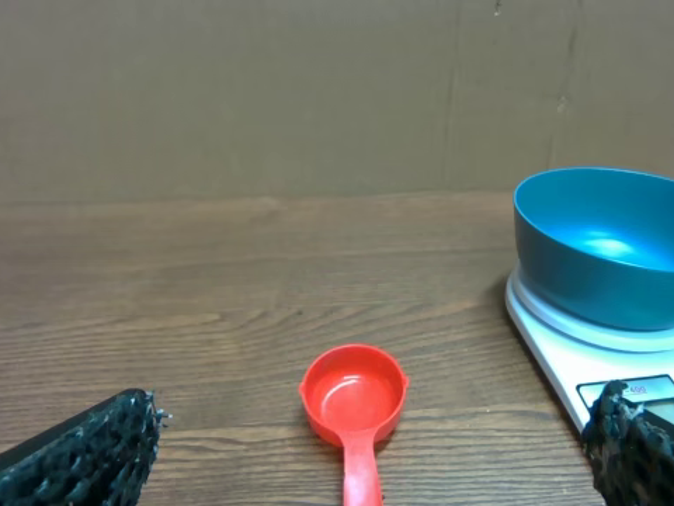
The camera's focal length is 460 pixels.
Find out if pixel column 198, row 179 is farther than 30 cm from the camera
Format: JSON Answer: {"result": true}
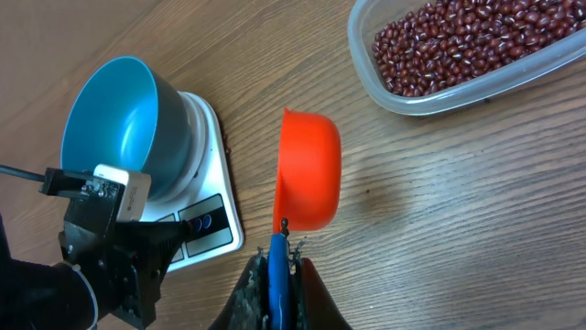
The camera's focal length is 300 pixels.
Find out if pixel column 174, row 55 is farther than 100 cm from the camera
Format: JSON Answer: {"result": false}
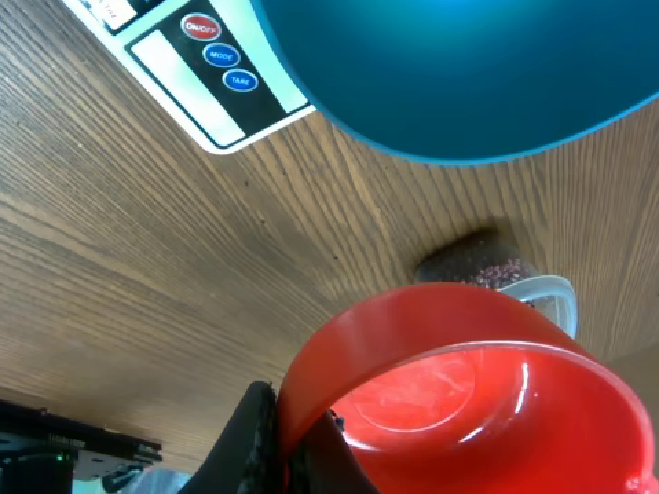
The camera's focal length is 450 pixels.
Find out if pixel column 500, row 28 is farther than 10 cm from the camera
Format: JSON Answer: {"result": true}
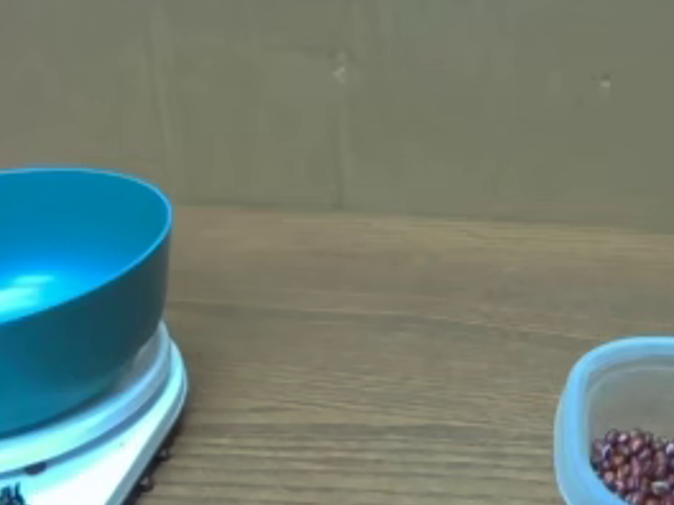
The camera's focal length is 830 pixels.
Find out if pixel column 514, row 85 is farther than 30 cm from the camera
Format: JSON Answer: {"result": true}
